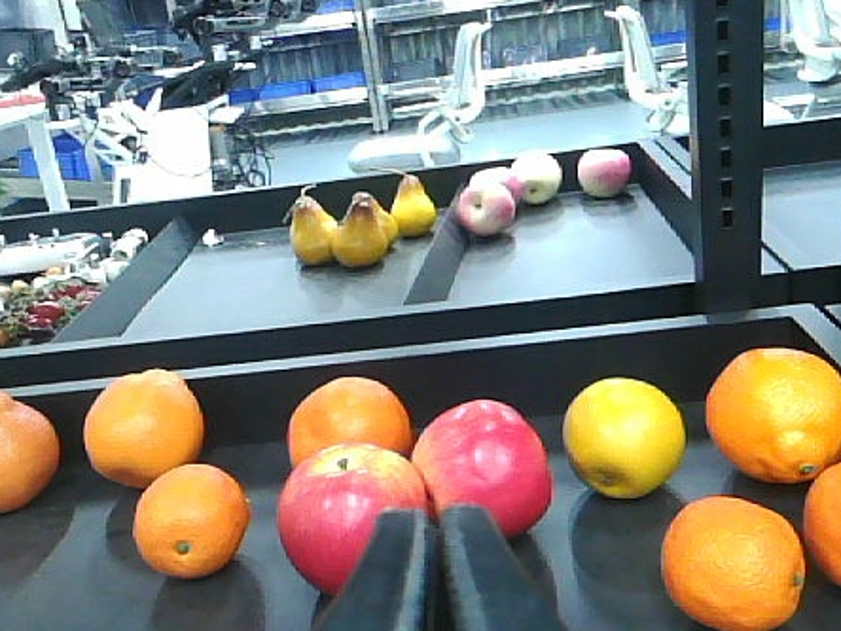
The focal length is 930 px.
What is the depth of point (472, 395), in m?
0.812
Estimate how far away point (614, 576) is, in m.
0.587
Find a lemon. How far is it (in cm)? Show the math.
Position in the image: (626, 434)
Endpoints: (580, 393), (666, 478)
Apparent size = sqrt((666 - 580)^2 + (478 - 393)^2) = 121 px
Actual size ≈ 8.2 cm
Depth = focal length * actual size / apparent size = 930 * 8.2 / 121 = 63.0 cm
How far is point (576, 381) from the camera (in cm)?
80.1
